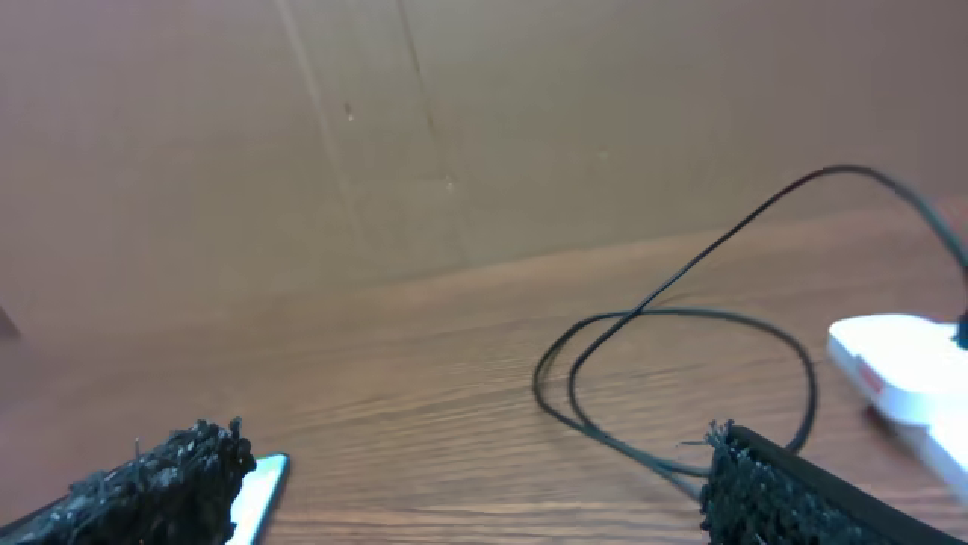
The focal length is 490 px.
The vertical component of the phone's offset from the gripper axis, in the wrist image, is 0.223m down.
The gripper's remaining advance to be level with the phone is 0.190m.
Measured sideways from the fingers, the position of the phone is 0.161m to the left.
